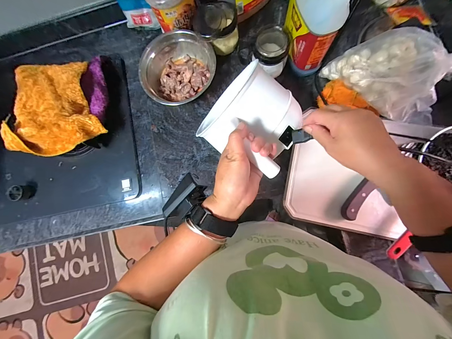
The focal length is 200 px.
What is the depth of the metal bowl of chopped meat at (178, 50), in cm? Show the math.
Edge pixels: (138, 66), (216, 66)
Real size ≈ 18.7 cm
Size in pixels = 216 - 138 = 78 px
Depth = focal length · real size / size in pixels = 200 · 18.7 / 78 = 47.9 cm
